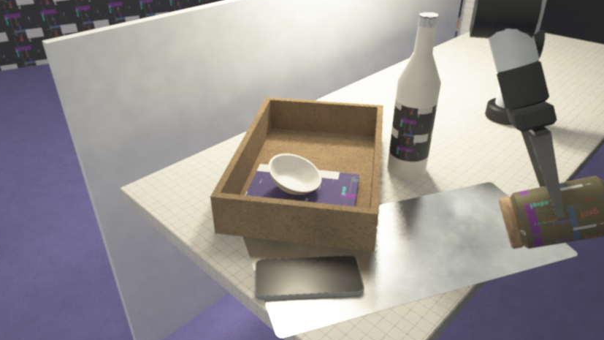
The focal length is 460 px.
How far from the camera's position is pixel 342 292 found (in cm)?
64.4

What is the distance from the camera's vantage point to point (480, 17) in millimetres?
570

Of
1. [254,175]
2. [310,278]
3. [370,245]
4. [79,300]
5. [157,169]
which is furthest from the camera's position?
[79,300]

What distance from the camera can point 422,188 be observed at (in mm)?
867

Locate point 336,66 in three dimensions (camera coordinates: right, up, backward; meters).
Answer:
(0.106, 0.321, -1.429)

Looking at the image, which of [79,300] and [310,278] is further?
[79,300]

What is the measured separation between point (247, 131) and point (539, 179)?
1.663 feet

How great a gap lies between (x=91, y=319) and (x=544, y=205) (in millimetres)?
1300

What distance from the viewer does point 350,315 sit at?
62.1 cm

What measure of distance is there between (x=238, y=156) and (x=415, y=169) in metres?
0.34

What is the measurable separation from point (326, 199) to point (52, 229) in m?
1.37

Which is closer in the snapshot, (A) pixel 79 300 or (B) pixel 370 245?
(B) pixel 370 245

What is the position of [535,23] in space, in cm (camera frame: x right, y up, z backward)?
(28.0, 17.6, -55.7)

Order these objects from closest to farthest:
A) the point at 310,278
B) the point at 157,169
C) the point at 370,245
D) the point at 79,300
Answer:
the point at 310,278 < the point at 370,245 < the point at 157,169 < the point at 79,300

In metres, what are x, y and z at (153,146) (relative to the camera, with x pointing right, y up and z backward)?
(-0.342, 0.054, -1.051)

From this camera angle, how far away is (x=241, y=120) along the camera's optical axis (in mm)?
1222

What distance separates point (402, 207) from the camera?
81.8 centimetres

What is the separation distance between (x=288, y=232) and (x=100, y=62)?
50.6 centimetres

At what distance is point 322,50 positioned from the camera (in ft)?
4.44

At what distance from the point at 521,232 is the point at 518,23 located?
0.26 m

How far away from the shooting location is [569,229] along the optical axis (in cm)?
58.9

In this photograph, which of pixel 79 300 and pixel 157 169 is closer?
pixel 157 169

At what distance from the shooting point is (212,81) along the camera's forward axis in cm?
110.4
